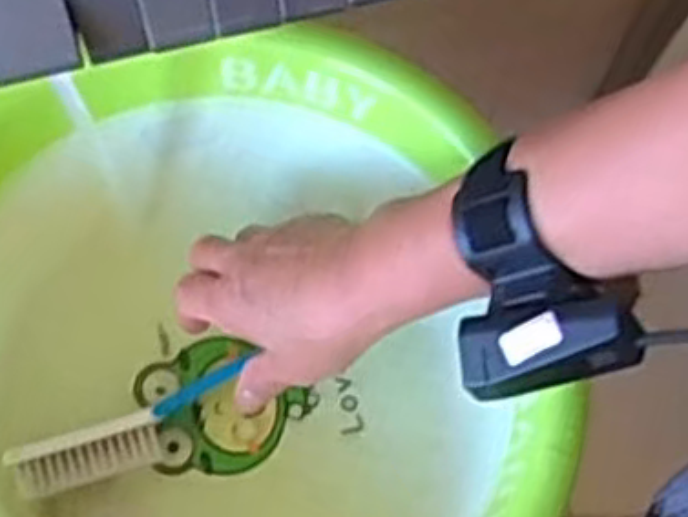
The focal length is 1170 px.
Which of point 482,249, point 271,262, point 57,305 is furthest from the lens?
point 57,305

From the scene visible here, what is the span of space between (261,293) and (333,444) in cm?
13.2

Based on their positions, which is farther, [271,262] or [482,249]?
[271,262]

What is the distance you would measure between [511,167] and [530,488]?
0.470ft

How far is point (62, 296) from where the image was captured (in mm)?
662

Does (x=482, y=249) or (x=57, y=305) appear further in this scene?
(x=57, y=305)

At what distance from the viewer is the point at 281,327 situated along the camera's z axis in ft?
1.782

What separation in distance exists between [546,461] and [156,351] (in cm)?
25.0

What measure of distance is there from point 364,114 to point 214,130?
0.091 metres

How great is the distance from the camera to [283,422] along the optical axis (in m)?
0.648

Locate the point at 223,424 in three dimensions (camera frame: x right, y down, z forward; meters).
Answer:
(-0.068, 0.093, 0.648)

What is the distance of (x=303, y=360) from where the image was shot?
21.71 inches

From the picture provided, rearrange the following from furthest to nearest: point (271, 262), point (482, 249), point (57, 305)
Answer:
point (57, 305) > point (271, 262) > point (482, 249)

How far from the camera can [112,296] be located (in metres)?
0.670

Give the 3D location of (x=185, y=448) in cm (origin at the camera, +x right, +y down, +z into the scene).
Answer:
(-8.8, 10.5, 64.0)

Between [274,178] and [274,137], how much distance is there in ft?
0.103

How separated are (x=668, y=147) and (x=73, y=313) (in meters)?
0.366

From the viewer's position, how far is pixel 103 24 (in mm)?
446

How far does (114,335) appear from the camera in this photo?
667 millimetres

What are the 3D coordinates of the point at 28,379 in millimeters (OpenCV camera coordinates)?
(-176, 67, 646)

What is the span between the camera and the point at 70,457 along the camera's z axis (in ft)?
2.003

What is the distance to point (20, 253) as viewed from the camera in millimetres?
654
